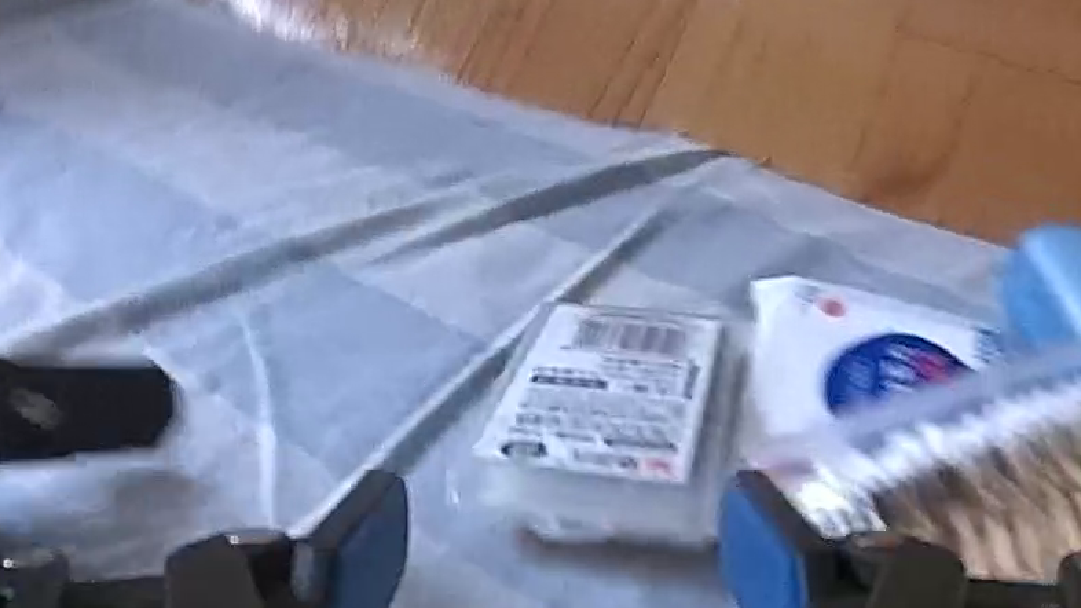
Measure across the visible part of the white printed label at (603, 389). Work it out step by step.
True span: about 5.0 cm
Endpoints: (512, 377), (705, 404)
Span in pixels = sqrt((705 - 512)^2 + (404 - 377)^2) = 195 px
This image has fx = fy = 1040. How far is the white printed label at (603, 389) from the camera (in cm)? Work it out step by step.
Depth = focal length * true span / span in pixels = 1040 * 5.0 / 195 = 26.7 cm
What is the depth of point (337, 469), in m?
0.255
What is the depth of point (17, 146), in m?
0.443
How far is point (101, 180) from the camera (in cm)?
41.1
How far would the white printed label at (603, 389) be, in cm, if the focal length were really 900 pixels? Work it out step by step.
Depth = focal length * true span / span in pixels = 900 * 5.0 / 195 = 23.1 cm
